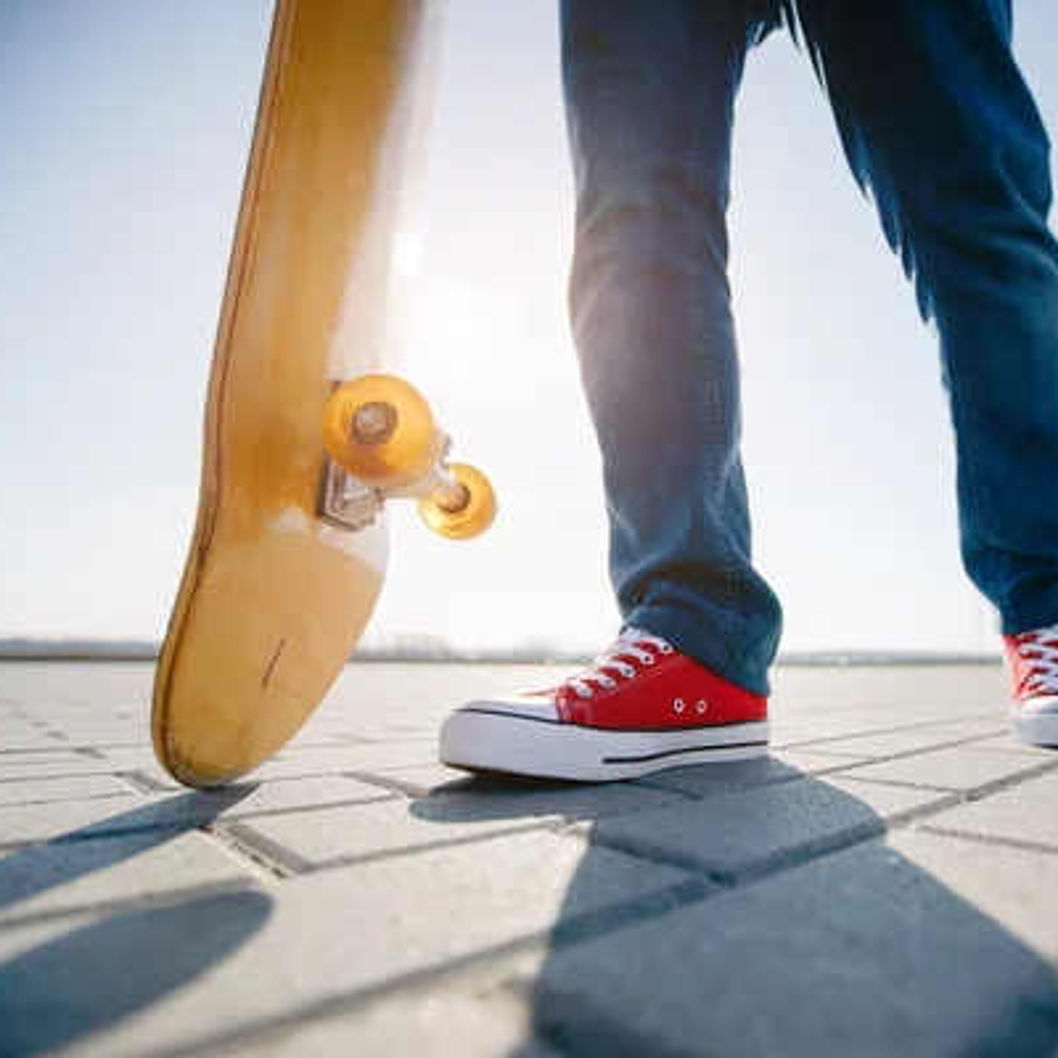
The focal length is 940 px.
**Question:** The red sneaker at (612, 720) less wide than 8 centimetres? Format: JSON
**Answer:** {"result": false}

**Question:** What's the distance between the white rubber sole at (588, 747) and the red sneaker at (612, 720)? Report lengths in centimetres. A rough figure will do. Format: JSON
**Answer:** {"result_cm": 4}

